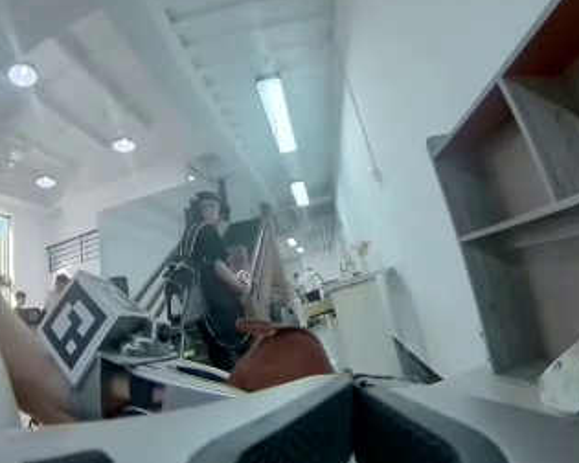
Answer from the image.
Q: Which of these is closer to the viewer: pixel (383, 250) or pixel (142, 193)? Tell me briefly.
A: Should be pixel (383, 250).
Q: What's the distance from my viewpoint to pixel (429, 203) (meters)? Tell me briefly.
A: Estimated at 1.1 metres.
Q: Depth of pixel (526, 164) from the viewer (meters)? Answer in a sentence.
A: Pixel (526, 164) sits about 0.4 metres away.
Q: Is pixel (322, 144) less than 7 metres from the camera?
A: yes
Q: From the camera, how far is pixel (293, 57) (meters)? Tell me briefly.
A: 2.3 metres.
